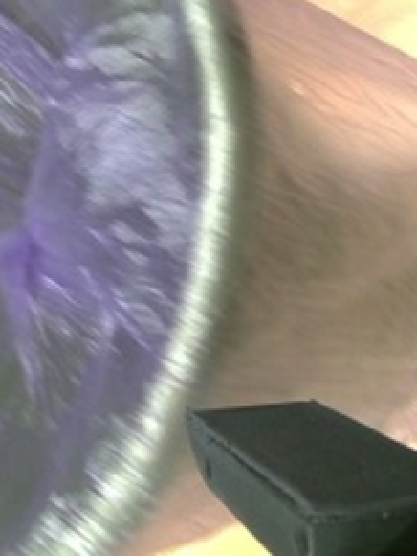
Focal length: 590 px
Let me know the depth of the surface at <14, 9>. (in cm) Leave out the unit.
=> 21.2
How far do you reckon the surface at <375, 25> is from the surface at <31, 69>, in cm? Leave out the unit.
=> 19.7
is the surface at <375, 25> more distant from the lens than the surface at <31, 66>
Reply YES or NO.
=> YES
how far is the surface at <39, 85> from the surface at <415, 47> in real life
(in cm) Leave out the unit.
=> 19.6
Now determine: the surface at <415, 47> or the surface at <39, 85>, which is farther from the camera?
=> surface at <415, 47>
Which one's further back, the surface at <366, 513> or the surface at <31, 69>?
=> surface at <31, 69>
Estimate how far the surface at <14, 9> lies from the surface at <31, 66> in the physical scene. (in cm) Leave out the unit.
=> 2.2
